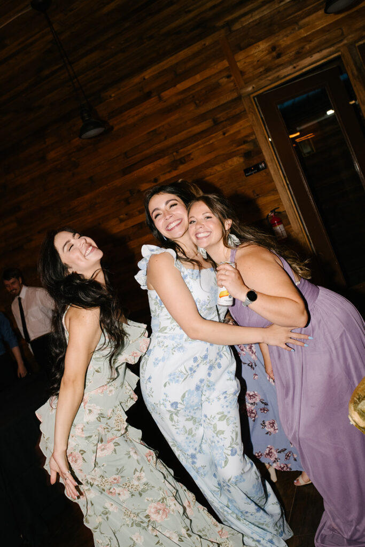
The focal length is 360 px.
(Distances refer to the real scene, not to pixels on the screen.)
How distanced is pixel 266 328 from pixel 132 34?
387 centimetres

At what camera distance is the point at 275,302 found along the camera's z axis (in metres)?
1.50

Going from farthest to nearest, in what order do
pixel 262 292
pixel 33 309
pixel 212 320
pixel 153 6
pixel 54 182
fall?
pixel 54 182
pixel 33 309
pixel 153 6
pixel 212 320
pixel 262 292

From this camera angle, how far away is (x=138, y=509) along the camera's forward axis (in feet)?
5.63

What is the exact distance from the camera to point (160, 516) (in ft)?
5.71

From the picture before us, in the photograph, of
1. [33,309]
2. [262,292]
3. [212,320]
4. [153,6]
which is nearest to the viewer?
[262,292]

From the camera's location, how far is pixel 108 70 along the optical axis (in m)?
4.49

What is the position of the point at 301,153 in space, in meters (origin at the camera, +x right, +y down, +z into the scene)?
(2.72, -2.74, 8.29)

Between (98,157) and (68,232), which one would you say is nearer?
(68,232)

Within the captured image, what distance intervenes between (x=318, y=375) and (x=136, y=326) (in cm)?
93

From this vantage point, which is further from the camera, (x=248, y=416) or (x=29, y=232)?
(x=29, y=232)

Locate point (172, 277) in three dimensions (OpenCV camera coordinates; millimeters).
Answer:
(-45, 19, 1700)

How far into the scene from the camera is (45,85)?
4488mm

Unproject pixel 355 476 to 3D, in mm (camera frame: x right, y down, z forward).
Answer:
(736, 868, 1550)

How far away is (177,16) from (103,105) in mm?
1427

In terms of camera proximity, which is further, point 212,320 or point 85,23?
point 85,23

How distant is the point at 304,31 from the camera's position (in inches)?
153

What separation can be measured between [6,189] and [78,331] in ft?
16.1

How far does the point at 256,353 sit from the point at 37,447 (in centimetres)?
175

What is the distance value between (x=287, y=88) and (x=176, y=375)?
3.75 metres

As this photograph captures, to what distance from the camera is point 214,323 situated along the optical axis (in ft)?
5.51

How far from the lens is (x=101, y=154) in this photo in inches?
194

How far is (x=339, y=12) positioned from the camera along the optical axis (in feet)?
12.3
